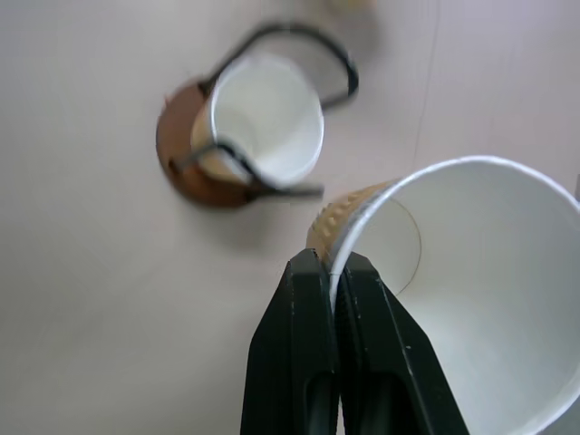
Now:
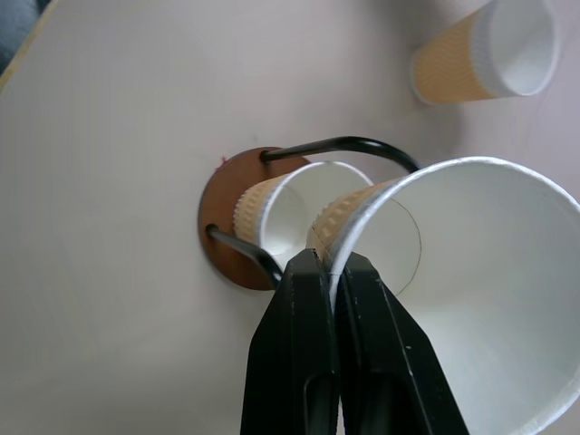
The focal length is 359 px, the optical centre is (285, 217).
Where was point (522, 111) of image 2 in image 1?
[429, 2]
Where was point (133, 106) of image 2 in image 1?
[66, 63]
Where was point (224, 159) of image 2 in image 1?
[165, 97]
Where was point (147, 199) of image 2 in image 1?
[106, 148]
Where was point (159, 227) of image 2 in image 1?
[125, 172]
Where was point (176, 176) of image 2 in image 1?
[126, 121]
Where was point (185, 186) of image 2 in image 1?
[137, 129]
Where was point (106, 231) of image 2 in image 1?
[77, 185]
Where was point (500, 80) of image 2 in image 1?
out of view
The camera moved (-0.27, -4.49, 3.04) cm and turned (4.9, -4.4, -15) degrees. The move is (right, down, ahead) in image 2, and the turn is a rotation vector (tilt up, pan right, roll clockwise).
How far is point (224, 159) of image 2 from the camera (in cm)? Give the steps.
In image 1: (165, 97)
Lens distortion: small
Without the rotation = (165, 97) rotated by (-4.9, 4.4, 15) degrees = (227, 110)
Shift in y = 110 - 159 = -49 px
Pixels from centre = 110 - 217 = -107 px
Depth = (focal length * move down - pixels from centre * move ahead) / shift = (359 * (-4.49) - (-107) * 3.04) / (-49) = (-1611.91 - (-325.28)) / (-49) = -1286.63 / (-49) = 26.3 cm
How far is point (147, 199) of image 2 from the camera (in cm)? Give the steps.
In image 1: (106, 148)
Lens distortion: small
Without the rotation = (106, 148) rotated by (-4.9, 4.4, 15) degrees = (160, 143)
Shift in y = 143 - 199 = -56 px
Pixels from centre = 143 - 217 = -74 px
Depth = (focal length * move down - pixels from centre * move ahead) / shift = (359 * (-4.49) - (-74) * 3.04) / (-56) = (-1611.91 - (-224.96)) / (-56) = -1386.95 / (-56) = 24.8 cm
